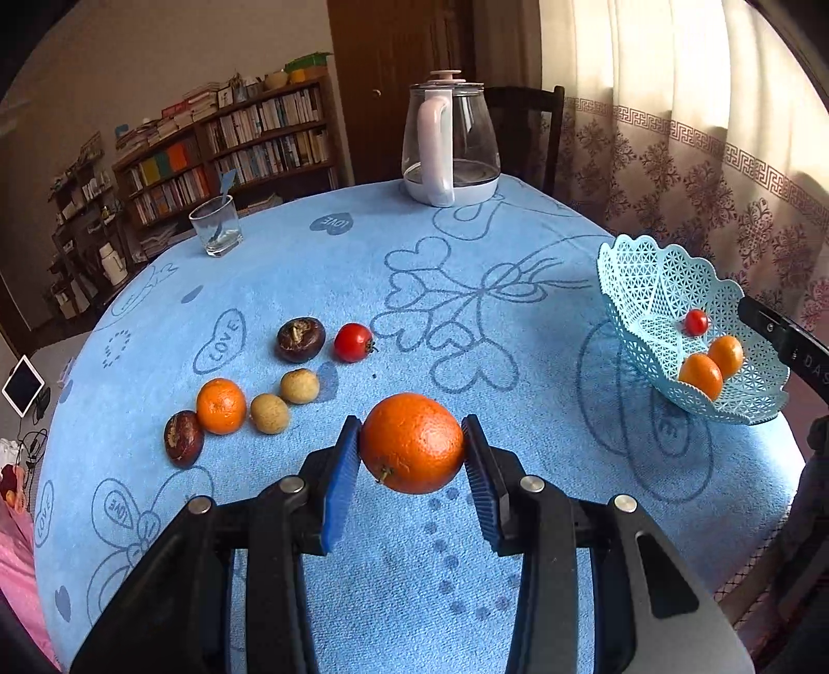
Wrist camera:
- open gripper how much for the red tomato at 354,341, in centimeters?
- 2.8 centimeters
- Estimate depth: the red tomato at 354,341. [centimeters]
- Maybe 22.9 centimeters.
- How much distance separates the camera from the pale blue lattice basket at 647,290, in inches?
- Roughly 9.9 inches from the viewpoint.
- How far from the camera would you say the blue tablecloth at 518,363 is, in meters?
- About 0.224 meters.
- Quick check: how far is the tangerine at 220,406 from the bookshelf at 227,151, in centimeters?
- About 198.0 centimeters, straight-line.
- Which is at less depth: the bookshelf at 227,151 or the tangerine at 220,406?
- Pretty sure it's the tangerine.
